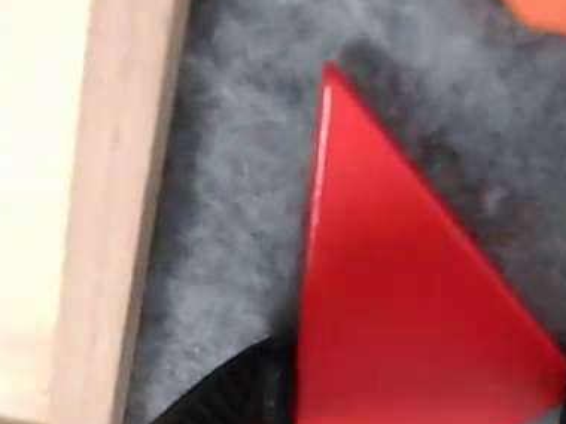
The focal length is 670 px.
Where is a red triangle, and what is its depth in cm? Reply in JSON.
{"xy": [426, 362], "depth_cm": 11.3}
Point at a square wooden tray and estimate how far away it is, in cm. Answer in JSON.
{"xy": [39, 5], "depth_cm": 9.6}
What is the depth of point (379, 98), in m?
0.102
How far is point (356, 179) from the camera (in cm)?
9.8
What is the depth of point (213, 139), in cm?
10.6
